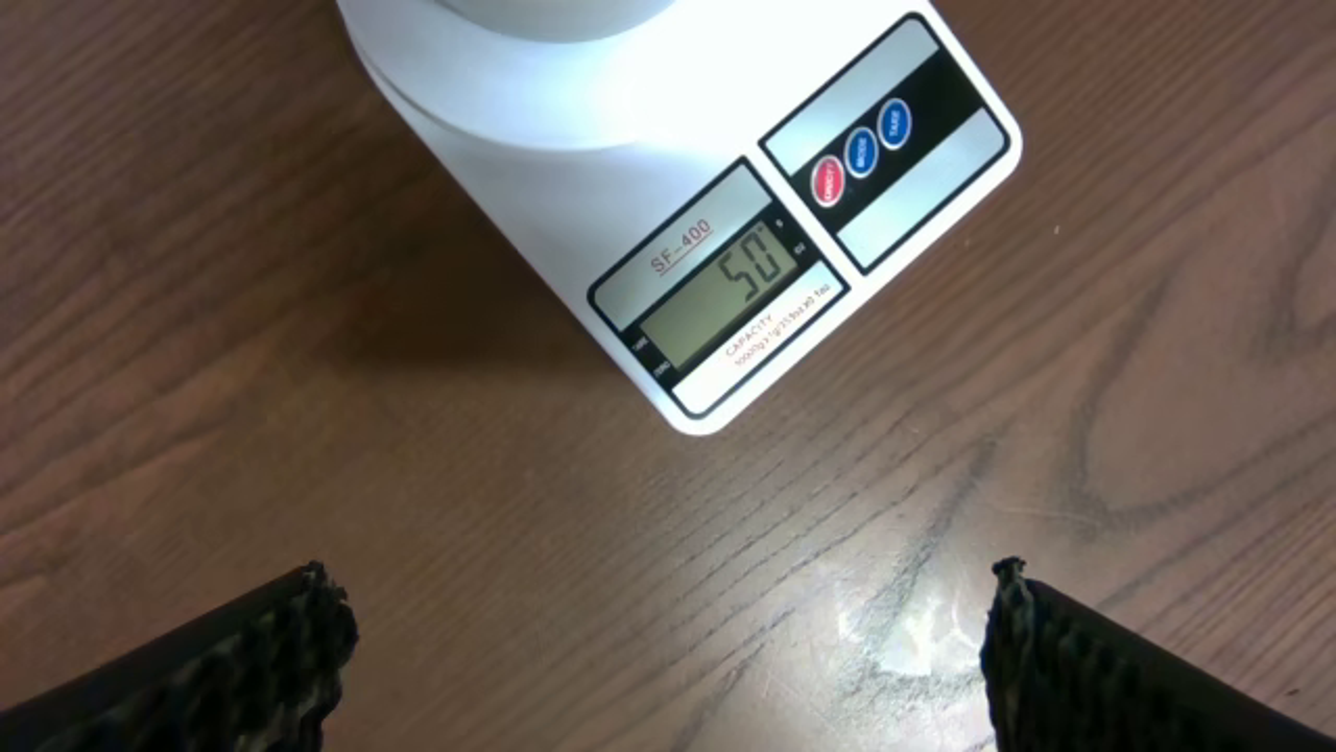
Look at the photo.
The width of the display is 2 cm.
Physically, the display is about 5 cm in length.
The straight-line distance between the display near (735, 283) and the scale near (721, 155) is 4 cm.
